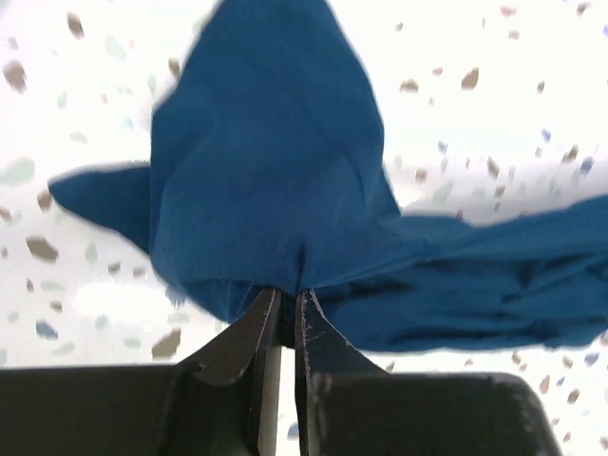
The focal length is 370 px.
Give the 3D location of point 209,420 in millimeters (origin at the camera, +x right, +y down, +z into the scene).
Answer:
(-11, 21, 41)

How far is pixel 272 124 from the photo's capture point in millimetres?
269

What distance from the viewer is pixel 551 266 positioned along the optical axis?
0.31m

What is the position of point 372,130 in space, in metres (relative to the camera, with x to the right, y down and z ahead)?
(0.049, -0.079, 0.289)

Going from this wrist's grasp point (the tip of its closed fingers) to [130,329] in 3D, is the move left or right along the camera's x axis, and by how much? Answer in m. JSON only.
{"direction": "left", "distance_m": 0.121}

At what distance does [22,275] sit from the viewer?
0.25m

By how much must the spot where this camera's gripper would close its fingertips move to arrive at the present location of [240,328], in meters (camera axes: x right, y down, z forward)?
(-0.010, 0.001, -0.051)

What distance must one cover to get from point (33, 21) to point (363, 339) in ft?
1.05

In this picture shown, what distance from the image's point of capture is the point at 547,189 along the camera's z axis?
342 millimetres

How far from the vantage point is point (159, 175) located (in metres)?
0.25

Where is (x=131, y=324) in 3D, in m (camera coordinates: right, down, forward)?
(-0.128, 0.067, 0.264)

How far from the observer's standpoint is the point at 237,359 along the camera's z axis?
0.08 metres

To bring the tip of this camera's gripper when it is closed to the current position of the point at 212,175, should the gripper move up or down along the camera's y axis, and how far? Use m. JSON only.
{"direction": "up", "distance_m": 0.061}

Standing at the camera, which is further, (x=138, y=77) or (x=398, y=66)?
(x=398, y=66)

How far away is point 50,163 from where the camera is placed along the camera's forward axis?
0.24 metres

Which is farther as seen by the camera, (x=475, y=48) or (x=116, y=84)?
(x=475, y=48)

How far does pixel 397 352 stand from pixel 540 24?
0.32m

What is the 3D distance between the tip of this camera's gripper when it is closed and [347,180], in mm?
138

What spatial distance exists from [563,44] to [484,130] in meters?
0.12

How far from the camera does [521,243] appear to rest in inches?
11.50

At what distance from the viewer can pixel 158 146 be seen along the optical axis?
254mm

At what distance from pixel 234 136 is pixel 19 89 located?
0.459ft

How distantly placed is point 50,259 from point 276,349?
23.6cm

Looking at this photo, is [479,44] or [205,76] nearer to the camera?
[205,76]

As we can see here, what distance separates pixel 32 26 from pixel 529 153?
0.40 meters
